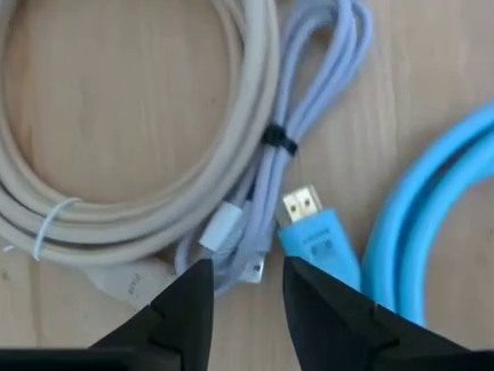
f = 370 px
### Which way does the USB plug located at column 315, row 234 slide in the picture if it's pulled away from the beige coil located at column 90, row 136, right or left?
right

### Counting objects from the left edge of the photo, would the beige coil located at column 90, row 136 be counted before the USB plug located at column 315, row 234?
yes

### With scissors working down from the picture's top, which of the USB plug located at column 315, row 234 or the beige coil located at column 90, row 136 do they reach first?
the beige coil

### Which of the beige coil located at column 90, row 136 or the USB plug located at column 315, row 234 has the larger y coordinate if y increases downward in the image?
the USB plug

